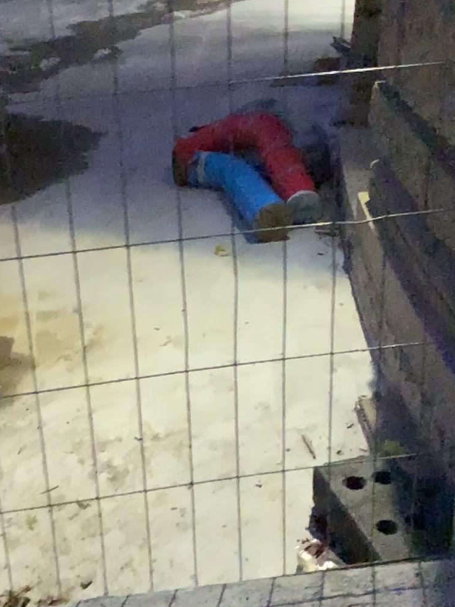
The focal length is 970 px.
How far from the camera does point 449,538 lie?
99.9 inches

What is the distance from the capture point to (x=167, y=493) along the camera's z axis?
2773 mm

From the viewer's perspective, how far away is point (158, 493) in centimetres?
274

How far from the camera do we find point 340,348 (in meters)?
3.84

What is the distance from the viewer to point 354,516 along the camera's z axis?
95.8 inches

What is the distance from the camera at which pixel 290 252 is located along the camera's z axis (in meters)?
4.67

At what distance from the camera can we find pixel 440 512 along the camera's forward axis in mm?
2690

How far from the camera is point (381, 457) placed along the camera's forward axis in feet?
8.79

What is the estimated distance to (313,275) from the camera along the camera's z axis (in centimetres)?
445
